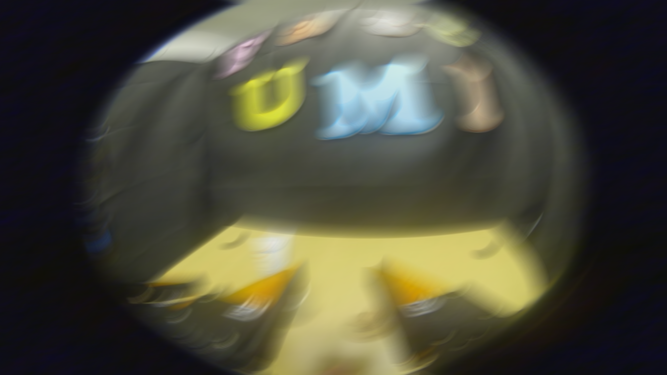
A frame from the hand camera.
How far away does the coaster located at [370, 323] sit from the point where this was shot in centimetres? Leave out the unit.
24.2

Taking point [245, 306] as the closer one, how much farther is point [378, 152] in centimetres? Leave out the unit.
43.3

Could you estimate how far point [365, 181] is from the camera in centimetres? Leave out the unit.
55.4

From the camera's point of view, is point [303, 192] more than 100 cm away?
No

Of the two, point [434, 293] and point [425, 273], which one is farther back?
point [425, 273]

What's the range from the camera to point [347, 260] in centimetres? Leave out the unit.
45.6

